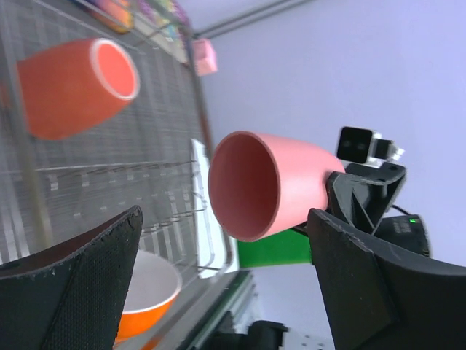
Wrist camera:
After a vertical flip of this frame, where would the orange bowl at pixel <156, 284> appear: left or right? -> Left
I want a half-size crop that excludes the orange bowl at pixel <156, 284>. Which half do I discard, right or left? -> Left
